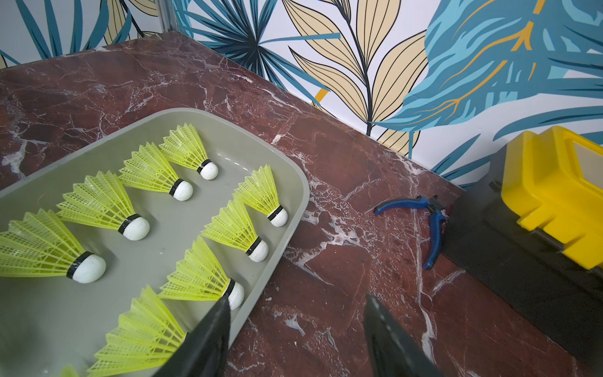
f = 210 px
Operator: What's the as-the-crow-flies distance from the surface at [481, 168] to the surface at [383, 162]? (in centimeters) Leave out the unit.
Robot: 20.9
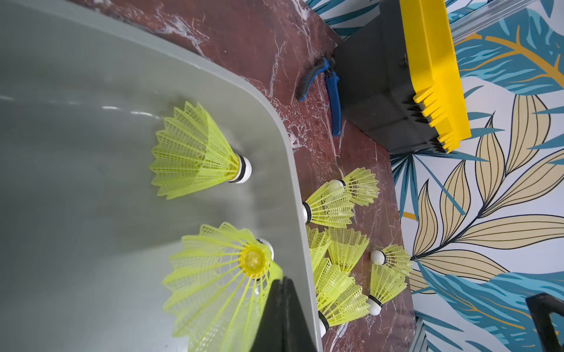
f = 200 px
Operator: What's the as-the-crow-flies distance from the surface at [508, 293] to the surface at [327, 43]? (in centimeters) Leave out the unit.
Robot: 68.5
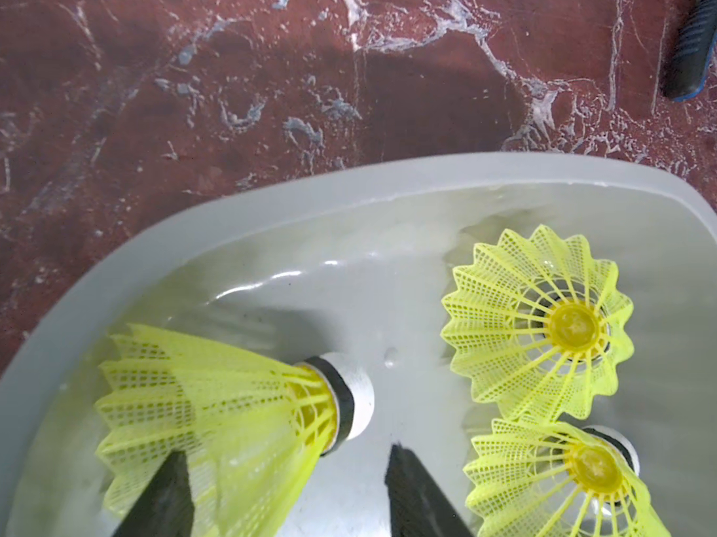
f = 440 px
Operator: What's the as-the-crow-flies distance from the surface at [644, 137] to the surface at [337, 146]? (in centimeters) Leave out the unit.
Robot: 21.2
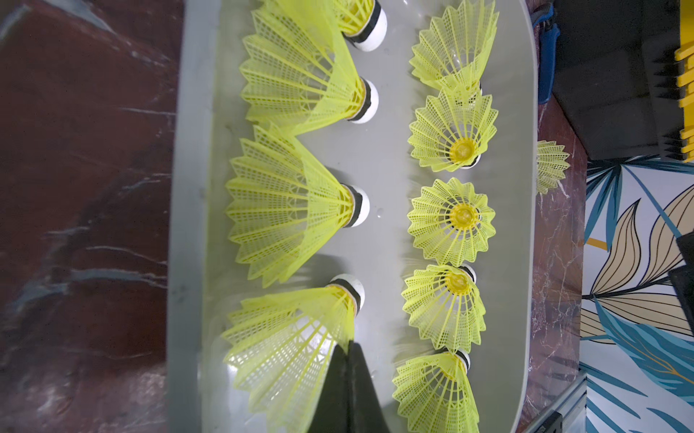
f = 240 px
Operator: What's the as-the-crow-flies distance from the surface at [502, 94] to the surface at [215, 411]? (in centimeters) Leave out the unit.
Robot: 31.4
